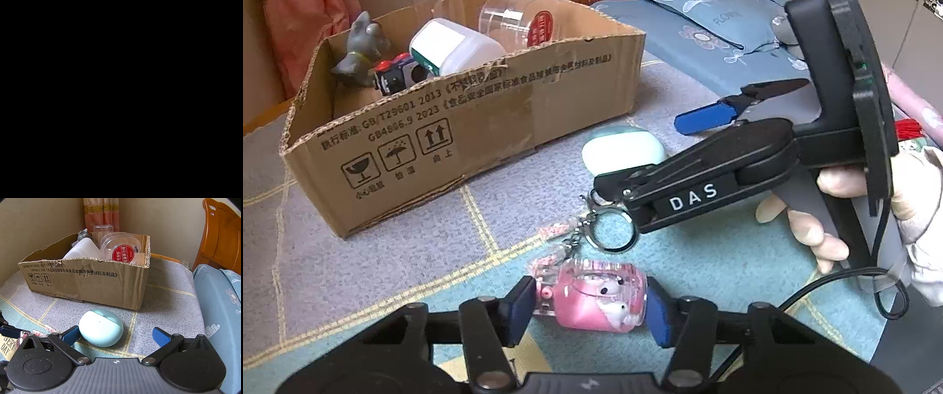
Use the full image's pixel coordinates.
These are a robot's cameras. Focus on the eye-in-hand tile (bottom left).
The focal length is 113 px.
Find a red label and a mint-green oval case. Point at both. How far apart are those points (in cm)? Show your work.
Red label: pixel (120, 250), depth ≈ 18.7 cm
Mint-green oval case: pixel (101, 327), depth ≈ 13.0 cm
Difference across the image ≈ 12.6 cm
Depth difference = 18.7 − 13.0 = 5.7 cm
Straight-line distance = √(difference across the image² + depth difference²) = √(12.6² + 5.7²) = 13.8 cm
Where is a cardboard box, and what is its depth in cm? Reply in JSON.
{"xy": [84, 282], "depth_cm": 15.2}
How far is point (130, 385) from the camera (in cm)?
3.6
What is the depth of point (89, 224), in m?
0.616
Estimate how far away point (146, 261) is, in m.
0.135
